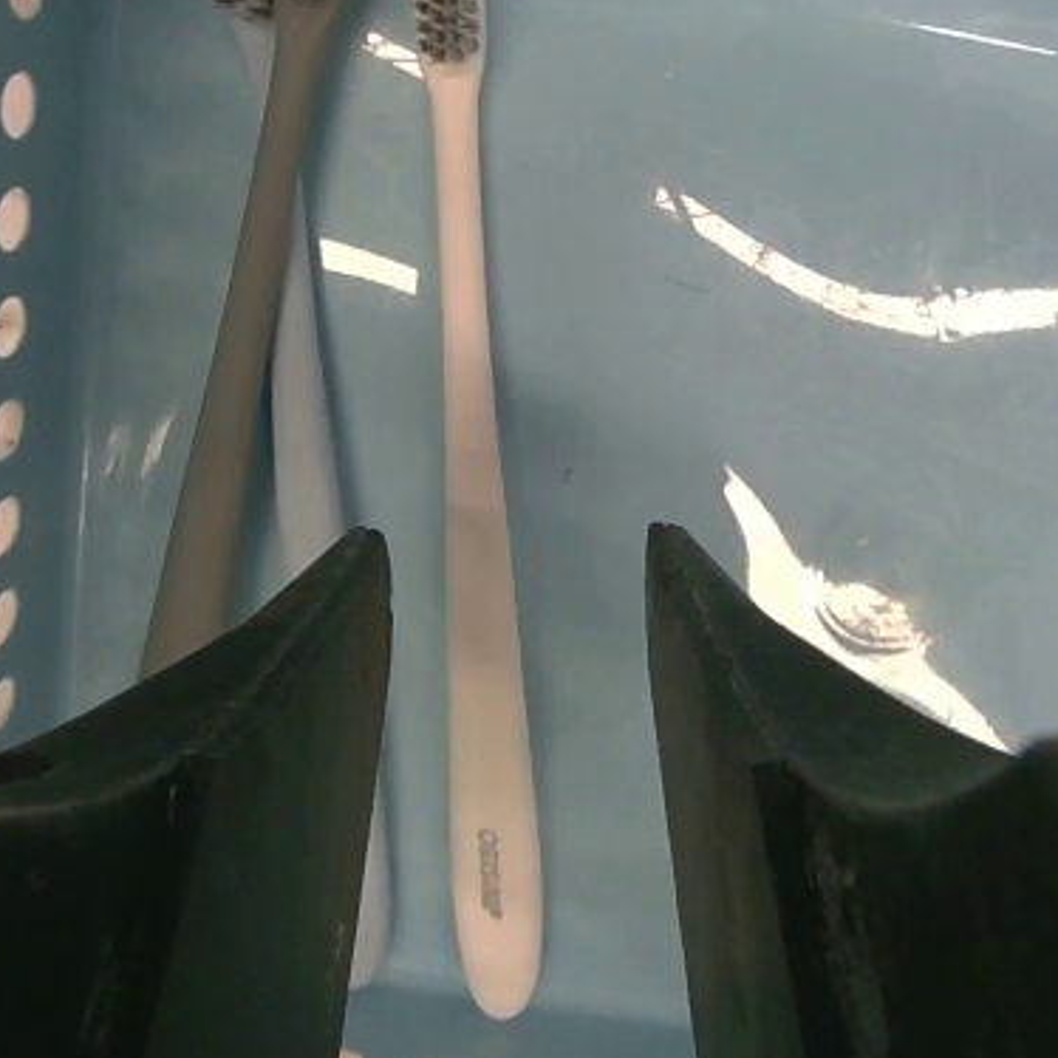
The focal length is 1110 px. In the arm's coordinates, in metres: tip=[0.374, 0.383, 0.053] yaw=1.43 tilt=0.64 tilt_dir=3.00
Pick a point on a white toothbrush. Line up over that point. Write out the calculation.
White toothbrush: at (499, 900)
Spot straight below the gripper: (525, 486)
Offset right in the image ~ -0.007 m
Offset up in the image ~ -0.079 m
Image right, in the arm's axes = (cos(yaw), sin(yaw)) = (cos(1.43), sin(1.43)) = (0.140, 0.990)
Image up, in the arm's axes = (-sin(yaw), cos(yaw)) = (-0.990, 0.140)
Move = offset right * image right + offset up * image up = -0.007 * (0.140, 0.990) + (-0.079) * (-0.990, 0.140) = (0.077, -0.018) m
Goal = tip + move = (0.374, 0.383) + (0.077, -0.018) = (0.451, 0.365) m
Distance to move = sqrt(0.077**2 + (-0.018)**2) = 0.079 m
Lined up before moving (within 0.02 m)? 0.079 >= 0.02, so no
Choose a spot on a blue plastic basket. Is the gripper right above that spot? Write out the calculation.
Blue plastic basket: at (977, 188)
Spot straight below the gripper: (525, 486)
Offset right in the image ~ 0.068 m
Offset up in the image ~ 0.045 m
Image right, in the arm's axes = (cos(yaw), sin(yaw)) = (cos(1.43), sin(1.43)) = (0.140, 0.990)
Image up, in the arm's axes = (-sin(yaw), cos(yaw)) = (-0.990, 0.140)
Move = offset right * image right + offset up * image up = 0.068 * (0.140, 0.990) + 0.045 * (-0.990, 0.140) = (-0.035, 0.074) m
Goal = tip + move = (0.374, 0.383) + (-0.035, 0.074) = (0.339, 0.457) m
Distance to move = sqrt((-0.035)**2 + 0.074**2) = 0.082 m
Lined up (within 0.02 m)? 0.082 >= 0.02, so no
